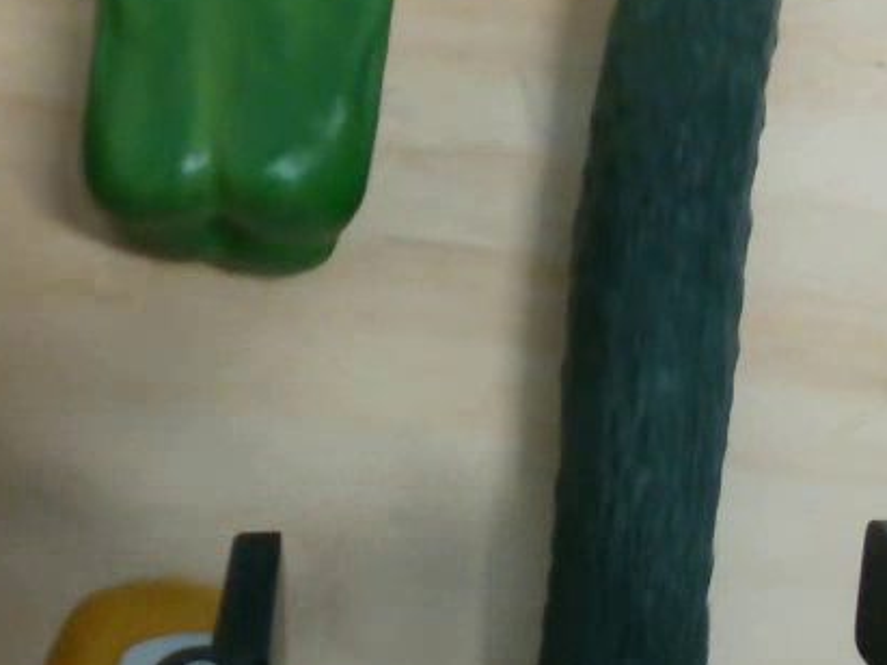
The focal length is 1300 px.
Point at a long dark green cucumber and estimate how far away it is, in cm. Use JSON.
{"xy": [663, 223], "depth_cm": 28.9}
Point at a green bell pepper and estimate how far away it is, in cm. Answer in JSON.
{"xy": [247, 7], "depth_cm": 26.9}
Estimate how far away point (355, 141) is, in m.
0.269
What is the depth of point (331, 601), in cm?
28.9
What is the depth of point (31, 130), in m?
0.311
